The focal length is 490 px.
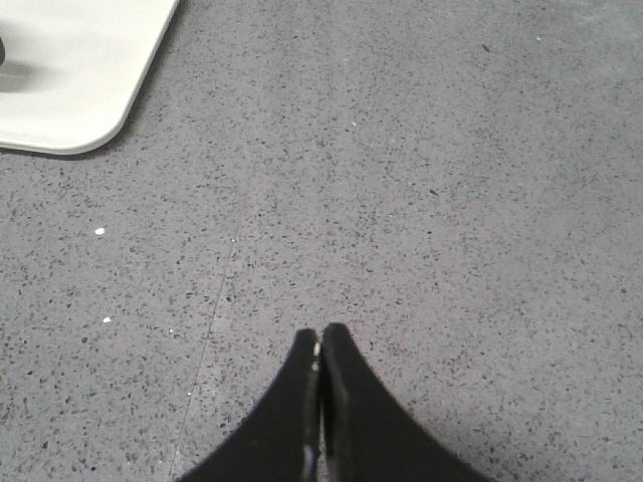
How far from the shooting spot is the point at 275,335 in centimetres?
26.6

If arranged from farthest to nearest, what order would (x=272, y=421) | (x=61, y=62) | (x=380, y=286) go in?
(x=61, y=62)
(x=380, y=286)
(x=272, y=421)

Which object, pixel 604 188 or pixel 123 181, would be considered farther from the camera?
pixel 604 188

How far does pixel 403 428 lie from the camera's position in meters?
0.073

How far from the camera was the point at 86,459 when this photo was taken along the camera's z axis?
0.743 ft

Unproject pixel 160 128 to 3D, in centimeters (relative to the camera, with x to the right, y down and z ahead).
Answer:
(-11.0, -7.0, 34.5)

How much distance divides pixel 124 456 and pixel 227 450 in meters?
0.192

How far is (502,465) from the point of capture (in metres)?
0.238

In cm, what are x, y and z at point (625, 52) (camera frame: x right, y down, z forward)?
(27.0, -15.5, 43.8)

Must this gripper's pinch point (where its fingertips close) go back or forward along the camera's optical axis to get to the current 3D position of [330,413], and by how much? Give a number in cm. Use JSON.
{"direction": "back", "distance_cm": 2.7}

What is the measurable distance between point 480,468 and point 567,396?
0.063m

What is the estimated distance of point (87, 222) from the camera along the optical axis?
298mm

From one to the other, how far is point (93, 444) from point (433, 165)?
0.260 m

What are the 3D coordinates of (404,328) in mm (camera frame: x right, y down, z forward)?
(48, 55, 274)

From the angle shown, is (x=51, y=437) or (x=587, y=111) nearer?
(x=51, y=437)

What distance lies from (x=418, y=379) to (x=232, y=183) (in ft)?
0.544

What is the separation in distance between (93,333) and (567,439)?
24.5 centimetres

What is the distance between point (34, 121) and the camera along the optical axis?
0.338 m

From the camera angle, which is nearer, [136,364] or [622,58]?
[136,364]

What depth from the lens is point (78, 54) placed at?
37.9 centimetres

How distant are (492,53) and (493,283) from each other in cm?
22.6

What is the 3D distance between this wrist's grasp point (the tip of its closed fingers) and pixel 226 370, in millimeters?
152

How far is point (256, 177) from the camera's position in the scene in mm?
327

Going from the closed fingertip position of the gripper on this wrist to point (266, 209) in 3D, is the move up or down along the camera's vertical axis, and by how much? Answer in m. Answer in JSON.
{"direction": "up", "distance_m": 0.045}

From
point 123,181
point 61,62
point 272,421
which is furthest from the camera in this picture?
point 61,62

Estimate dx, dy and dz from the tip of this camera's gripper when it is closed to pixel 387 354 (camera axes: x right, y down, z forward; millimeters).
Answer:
(34, 35, 148)

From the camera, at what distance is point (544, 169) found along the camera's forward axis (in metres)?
0.351
